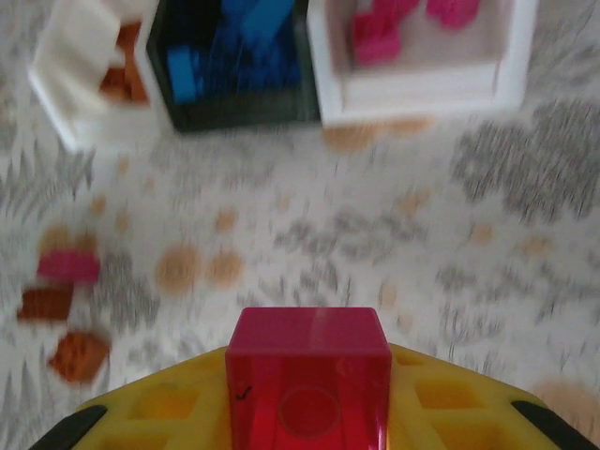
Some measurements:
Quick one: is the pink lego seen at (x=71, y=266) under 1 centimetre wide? no
